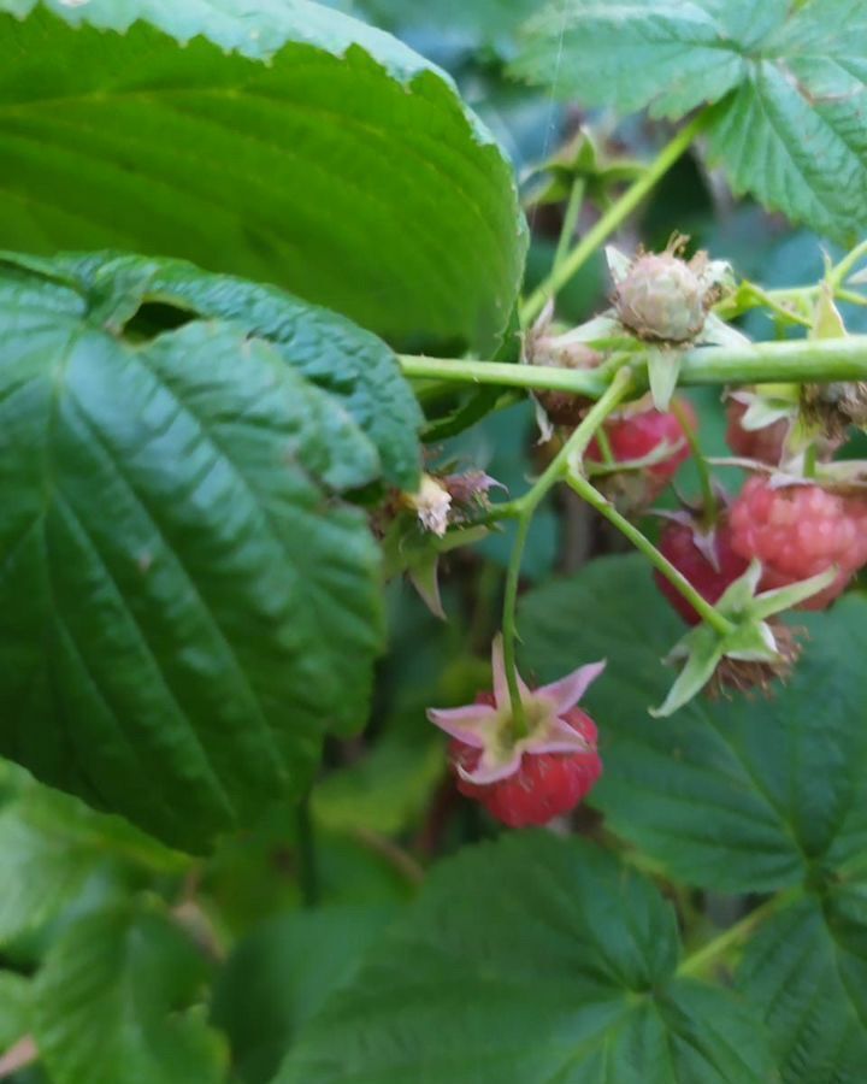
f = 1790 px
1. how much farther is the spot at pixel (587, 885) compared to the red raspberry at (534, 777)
Roughly 3.6 centimetres.
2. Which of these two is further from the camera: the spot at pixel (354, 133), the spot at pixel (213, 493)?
Looks like the spot at pixel (354, 133).
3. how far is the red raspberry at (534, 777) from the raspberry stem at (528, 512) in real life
3.2 centimetres or so.
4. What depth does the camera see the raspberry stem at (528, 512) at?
Depth: 19.3 centimetres.
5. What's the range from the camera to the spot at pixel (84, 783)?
It's roughly 17.7 centimetres from the lens.
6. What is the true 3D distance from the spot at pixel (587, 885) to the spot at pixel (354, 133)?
Around 10.3 centimetres, point to point.
